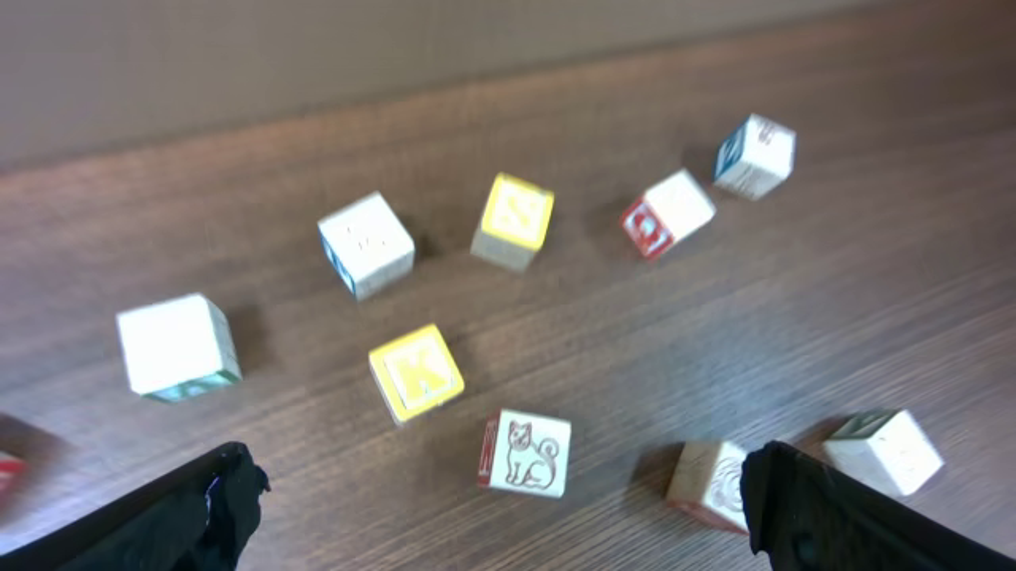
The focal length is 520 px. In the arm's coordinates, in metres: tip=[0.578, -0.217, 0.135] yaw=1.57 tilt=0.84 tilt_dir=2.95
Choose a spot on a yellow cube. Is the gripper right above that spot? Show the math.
Yellow cube: pixel (415, 370)
Going straight down, the gripper lands at: (436, 477)
Gap right in the picture ≈ -0.014 m
Gap up in the picture ≈ 0.040 m
Picture right, in the arm's axes = (cos(yaw), sin(yaw)) = (cos(1.57), sin(1.57)) = (0.001, 1.000)
Picture up, in the arm's axes = (-sin(yaw), cos(yaw)) = (-1.000, 0.001)
Move = gap right × picture right + gap up × picture up = -0.014 × (0.001, 1.000) + 0.040 × (-1.000, 0.001) = (-0.040, -0.014) m
Goal = tip + move = (0.578, -0.217) + (-0.040, -0.014) = (0.538, -0.231) m
Length of the move = √((-0.040)² + (-0.014)²) = 0.042 m
Lined up (within 0.02 m)? 0.042 ≥ 0.02, so no
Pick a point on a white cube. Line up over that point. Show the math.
White cube: pixel (175, 332)
Going straight down, the gripper lands at: (436, 477)
Gap right in the picture ≈ -0.105 m
Gap up in the picture ≈ 0.050 m
Picture right, in the arm's axes = (cos(yaw), sin(yaw)) = (cos(1.57), sin(1.57)) = (0.001, 1.000)
Picture up, in the arm's axes = (-sin(yaw), cos(yaw)) = (-1.000, 0.001)
Move = gap right × picture right + gap up × picture up = -0.105 × (0.001, 1.000) + 0.050 × (-1.000, 0.001) = (-0.050, -0.105) m
Goal = tip + move = (0.578, -0.217) + (-0.050, -0.105) = (0.528, -0.322) m
Length of the move = √((-0.050)² + (-0.105)²) = 0.116 m
Lined up before the move (within 0.02 m)? 0.116 ≥ 0.02, so no
